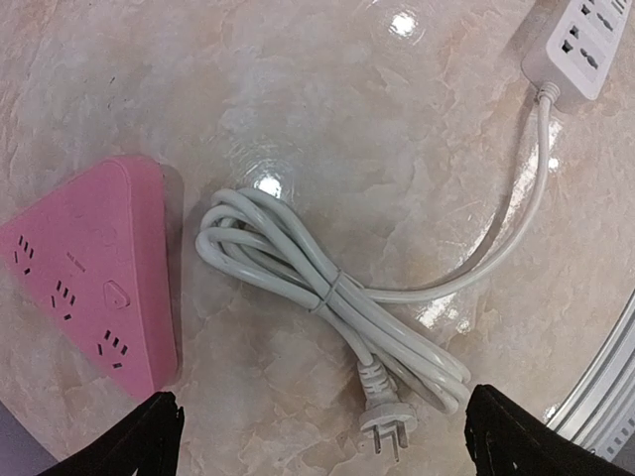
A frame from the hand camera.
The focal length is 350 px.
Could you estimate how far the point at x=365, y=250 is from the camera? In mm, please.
Approximately 195mm.

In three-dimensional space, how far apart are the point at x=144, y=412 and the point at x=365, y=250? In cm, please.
I get 14.4cm.

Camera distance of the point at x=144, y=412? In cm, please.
7.8cm.

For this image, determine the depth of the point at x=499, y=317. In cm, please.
About 19.8cm from the camera.

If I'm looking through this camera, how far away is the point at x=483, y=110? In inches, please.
Somewhere near 7.5in.

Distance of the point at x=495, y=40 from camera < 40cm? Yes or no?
yes

